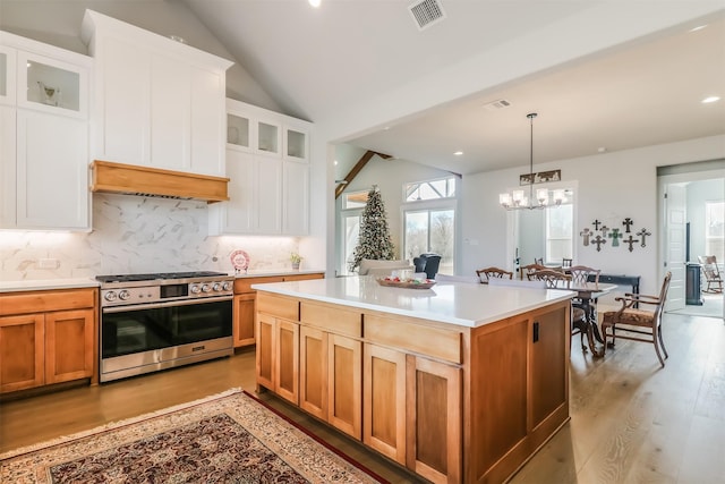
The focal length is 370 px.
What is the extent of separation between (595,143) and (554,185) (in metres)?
1.30

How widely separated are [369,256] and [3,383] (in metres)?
7.22

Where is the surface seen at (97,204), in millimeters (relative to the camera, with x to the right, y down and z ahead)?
(-2663, -376, 3691)

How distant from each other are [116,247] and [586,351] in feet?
17.0

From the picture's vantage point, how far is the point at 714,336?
4.82 metres

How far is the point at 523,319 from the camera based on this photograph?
195 cm

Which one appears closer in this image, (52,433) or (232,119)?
(52,433)

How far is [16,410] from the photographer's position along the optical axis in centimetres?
269

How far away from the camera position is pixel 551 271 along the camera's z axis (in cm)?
428

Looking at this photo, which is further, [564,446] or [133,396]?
[133,396]

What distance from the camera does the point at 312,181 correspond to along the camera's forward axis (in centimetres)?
518

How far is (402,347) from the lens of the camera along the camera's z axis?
1860 mm

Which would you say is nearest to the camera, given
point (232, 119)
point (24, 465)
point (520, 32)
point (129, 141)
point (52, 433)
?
point (24, 465)

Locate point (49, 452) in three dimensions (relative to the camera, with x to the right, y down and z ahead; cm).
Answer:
(-181, 122, 212)

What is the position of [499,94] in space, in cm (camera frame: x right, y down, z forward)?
(158, -171, 425)

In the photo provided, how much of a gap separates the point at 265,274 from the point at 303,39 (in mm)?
2670

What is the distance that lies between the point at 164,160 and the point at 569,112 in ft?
15.9

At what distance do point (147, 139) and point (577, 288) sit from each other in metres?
4.64

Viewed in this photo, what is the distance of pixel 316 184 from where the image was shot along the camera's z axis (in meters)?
5.13

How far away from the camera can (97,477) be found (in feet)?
6.20

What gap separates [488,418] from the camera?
1.72 meters

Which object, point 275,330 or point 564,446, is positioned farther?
point 275,330

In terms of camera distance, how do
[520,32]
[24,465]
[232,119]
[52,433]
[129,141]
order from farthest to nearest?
[232,119], [129,141], [520,32], [52,433], [24,465]
